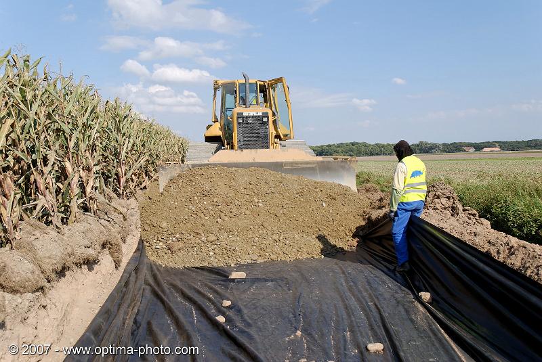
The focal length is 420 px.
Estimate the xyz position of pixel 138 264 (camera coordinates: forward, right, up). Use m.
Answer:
(5.33, -1.67, -1.05)

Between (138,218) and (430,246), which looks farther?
(138,218)

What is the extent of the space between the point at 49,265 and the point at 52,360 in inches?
32.2

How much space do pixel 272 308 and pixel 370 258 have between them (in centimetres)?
229

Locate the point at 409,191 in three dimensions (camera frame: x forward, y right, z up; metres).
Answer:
(5.16, 1.69, -0.13)

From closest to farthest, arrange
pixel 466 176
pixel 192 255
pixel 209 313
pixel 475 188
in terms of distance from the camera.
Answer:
pixel 209 313
pixel 192 255
pixel 475 188
pixel 466 176

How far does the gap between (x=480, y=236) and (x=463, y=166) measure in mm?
23746

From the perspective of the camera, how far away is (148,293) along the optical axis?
4.57 m

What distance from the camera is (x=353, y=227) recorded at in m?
7.18

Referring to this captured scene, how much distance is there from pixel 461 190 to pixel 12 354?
8428 millimetres

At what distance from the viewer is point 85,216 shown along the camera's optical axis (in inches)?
202

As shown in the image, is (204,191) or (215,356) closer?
(215,356)

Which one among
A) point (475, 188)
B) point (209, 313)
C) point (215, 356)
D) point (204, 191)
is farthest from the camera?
point (475, 188)

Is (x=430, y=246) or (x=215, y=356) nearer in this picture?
(x=215, y=356)

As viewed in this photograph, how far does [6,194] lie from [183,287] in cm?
203

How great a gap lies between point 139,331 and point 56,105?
2804mm

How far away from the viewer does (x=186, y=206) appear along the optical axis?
7.09 m

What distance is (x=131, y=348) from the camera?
332 centimetres

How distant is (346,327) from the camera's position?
3723mm

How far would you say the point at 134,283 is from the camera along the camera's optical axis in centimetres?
475

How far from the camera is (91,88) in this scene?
5758 mm

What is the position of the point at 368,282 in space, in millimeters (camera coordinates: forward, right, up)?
(4930, 1139, -1183)

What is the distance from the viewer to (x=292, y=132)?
34.6 ft
